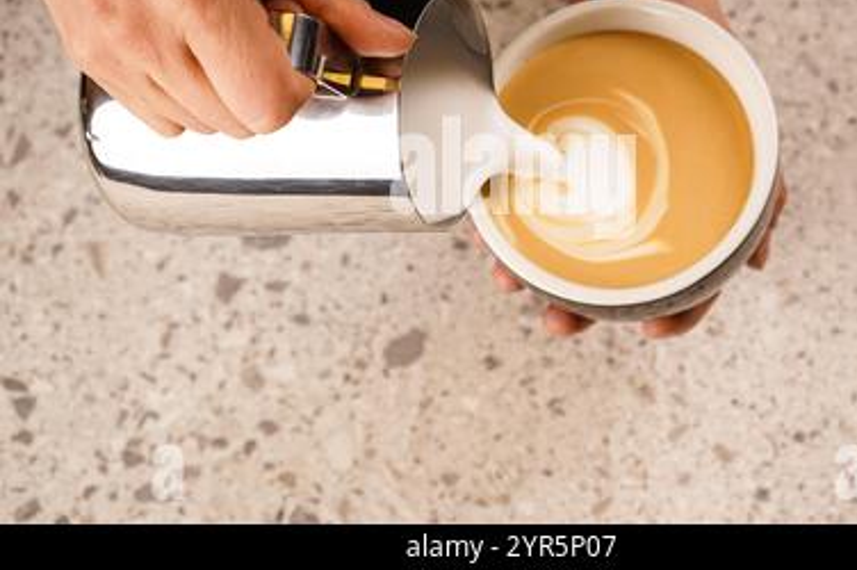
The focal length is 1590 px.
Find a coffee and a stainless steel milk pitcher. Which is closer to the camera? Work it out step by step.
Coffee: at (659, 158), depth: about 56.2 cm
Stainless steel milk pitcher: at (317, 140), depth: about 49.3 cm
Comparison: 49.3 < 56.2
Closer: stainless steel milk pitcher
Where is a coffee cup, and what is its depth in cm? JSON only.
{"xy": [739, 80], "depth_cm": 56.5}
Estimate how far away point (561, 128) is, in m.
0.573
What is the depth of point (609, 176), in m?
0.560
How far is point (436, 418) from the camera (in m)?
0.631
